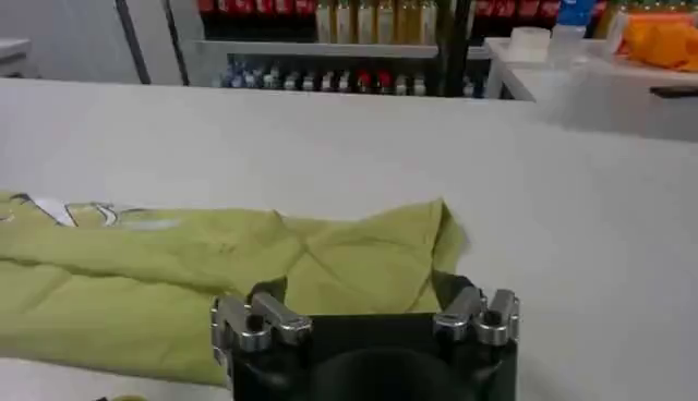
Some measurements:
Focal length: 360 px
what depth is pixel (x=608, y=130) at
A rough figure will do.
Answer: 544 mm
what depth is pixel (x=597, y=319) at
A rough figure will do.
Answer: 264 mm
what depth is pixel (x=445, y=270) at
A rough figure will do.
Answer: 305 mm
